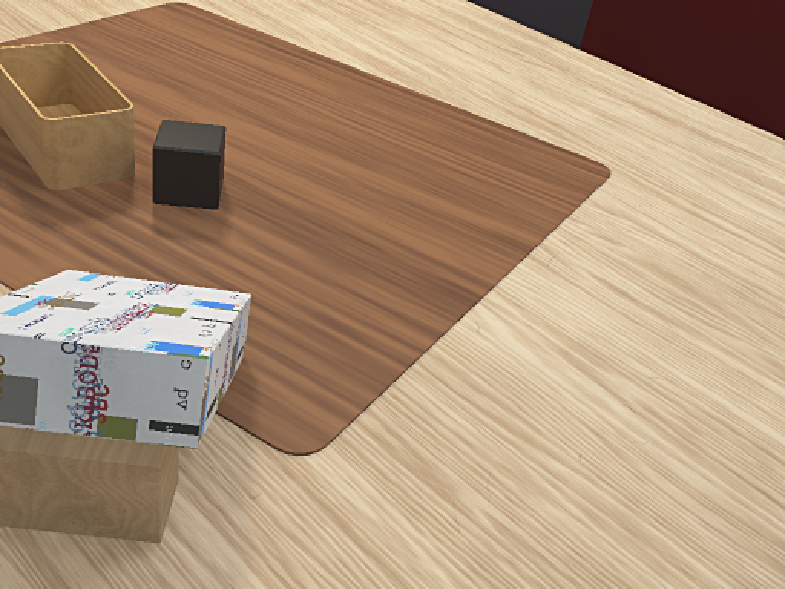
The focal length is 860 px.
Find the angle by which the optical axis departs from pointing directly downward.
55 deg
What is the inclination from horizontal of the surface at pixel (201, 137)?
0 deg
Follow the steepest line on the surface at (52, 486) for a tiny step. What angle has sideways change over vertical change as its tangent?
0 deg
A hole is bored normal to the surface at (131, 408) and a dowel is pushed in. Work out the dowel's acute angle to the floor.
26 deg
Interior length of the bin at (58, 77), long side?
10.8cm
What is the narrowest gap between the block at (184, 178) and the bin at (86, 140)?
1.6cm
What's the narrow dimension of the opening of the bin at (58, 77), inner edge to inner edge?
5.1cm
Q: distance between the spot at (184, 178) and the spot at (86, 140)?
6.1cm
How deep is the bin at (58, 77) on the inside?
4.4cm
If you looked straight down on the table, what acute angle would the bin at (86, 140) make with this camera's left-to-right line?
53 deg
